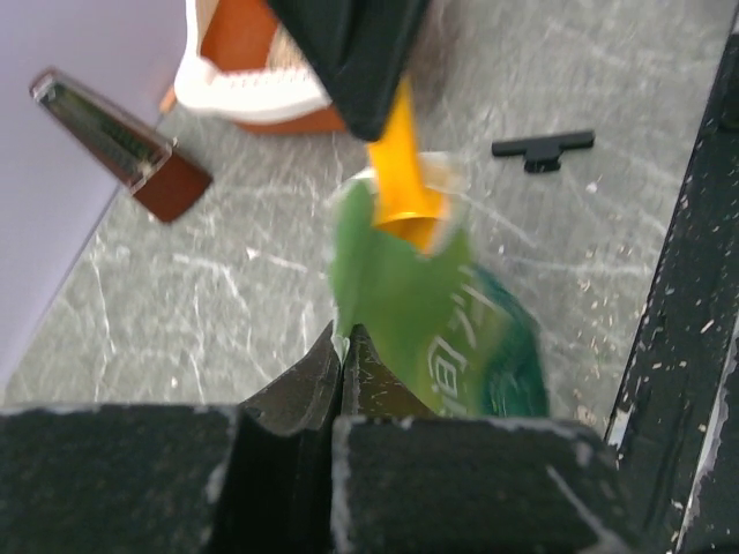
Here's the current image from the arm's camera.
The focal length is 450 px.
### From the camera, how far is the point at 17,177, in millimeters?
593 mm

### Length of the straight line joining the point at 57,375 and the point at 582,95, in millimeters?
733 mm

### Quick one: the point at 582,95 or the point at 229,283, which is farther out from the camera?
the point at 229,283

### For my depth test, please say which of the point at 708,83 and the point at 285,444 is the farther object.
the point at 708,83

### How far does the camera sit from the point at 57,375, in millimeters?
597 mm

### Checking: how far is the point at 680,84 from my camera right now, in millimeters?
448 mm

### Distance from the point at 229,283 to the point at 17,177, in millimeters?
330 mm

